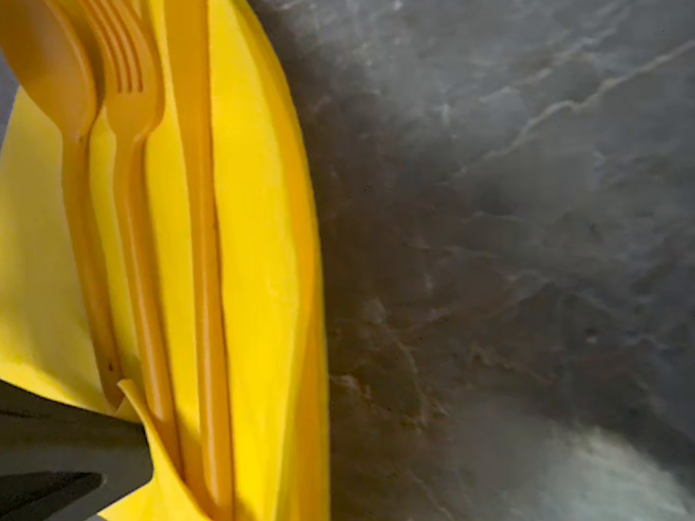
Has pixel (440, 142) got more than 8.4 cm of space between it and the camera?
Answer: Yes
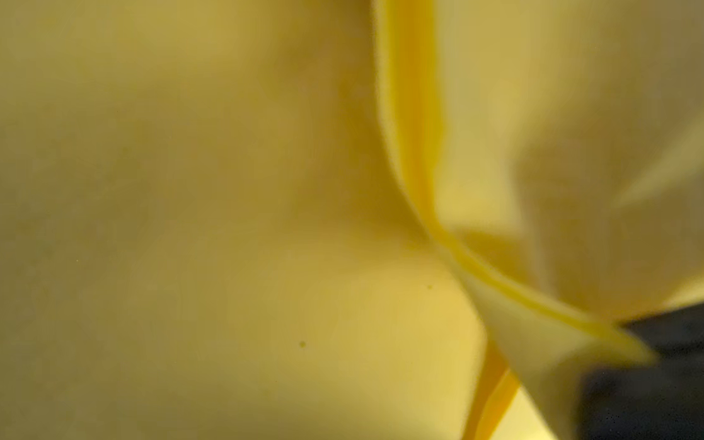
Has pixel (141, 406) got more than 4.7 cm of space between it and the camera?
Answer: Yes
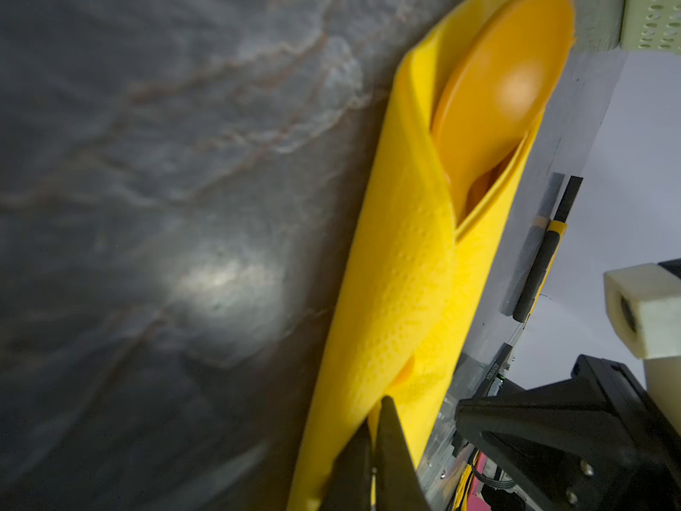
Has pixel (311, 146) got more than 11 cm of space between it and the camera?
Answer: No
